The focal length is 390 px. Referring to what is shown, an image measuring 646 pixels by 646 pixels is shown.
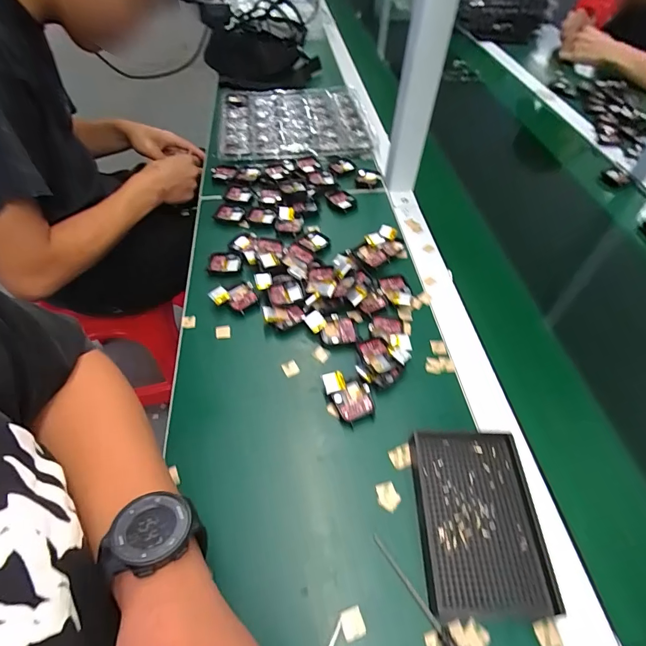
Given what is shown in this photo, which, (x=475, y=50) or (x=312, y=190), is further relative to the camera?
(x=475, y=50)

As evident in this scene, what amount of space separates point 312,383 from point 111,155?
729 mm

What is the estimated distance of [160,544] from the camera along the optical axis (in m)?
0.215

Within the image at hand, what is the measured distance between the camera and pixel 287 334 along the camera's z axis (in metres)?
0.453

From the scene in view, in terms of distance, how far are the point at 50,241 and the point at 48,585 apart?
49.4 cm

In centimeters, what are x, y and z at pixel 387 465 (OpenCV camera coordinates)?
(5.9, 13.0, 36.0)

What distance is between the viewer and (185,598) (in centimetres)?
20.7

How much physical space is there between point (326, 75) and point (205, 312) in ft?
2.487

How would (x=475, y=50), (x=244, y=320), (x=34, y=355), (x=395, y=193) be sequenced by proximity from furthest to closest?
(x=475, y=50) → (x=395, y=193) → (x=244, y=320) → (x=34, y=355)

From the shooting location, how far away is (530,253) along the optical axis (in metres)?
0.995

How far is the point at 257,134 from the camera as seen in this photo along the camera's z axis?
0.738m

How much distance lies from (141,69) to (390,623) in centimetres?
92.9

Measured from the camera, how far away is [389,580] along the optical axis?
303mm

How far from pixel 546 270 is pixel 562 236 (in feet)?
0.297

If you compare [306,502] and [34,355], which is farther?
[306,502]

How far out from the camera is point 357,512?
33.6 cm

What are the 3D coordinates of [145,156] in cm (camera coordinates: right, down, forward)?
(-36.8, -34.4, 81.6)

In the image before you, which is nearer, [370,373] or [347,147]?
[370,373]

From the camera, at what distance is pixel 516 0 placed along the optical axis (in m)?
1.180

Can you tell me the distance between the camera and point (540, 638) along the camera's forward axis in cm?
28.3

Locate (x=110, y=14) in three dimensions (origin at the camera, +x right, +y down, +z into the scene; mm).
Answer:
(-309, -450, 575)

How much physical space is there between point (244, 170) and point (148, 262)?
0.227 meters

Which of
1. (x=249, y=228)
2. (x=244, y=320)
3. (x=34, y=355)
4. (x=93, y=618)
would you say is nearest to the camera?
(x=93, y=618)
